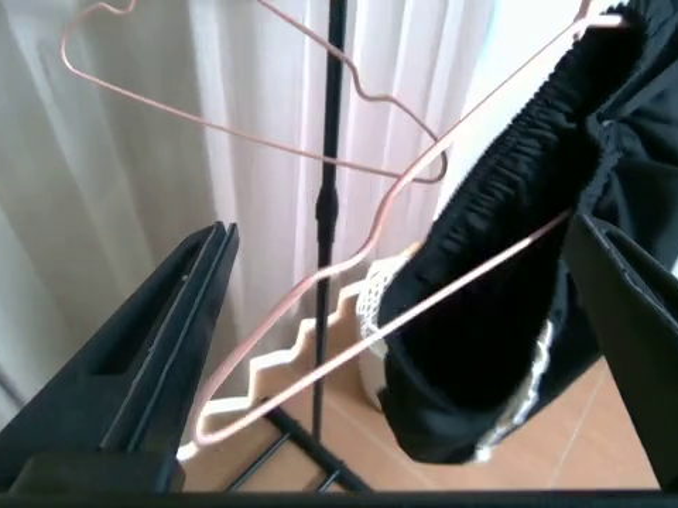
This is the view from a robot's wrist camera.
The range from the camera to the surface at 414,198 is 1.677m.
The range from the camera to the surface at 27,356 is 0.790m.
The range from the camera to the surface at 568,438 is 1.328m.
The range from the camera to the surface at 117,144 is 0.773m.
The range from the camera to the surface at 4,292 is 0.723m.
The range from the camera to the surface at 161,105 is 0.754m.
